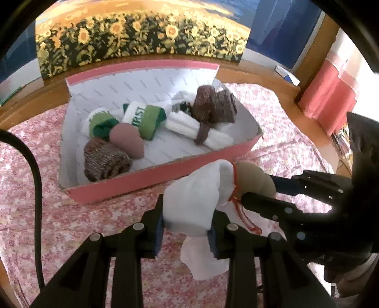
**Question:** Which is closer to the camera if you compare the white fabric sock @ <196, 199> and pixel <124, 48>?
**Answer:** Pretty sure it's the white fabric sock @ <196, 199>.

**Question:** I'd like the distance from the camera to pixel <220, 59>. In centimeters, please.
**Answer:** About 30.1 cm.

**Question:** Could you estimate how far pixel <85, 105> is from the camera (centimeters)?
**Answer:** I'd estimate 19.4 cm.

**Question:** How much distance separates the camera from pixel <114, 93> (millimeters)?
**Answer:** Depth: 208 mm.

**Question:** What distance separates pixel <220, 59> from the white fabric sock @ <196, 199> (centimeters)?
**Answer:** Roughly 37.4 cm in a straight line.

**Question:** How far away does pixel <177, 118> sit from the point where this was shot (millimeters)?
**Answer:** The camera is 197 mm from pixel <177, 118>.

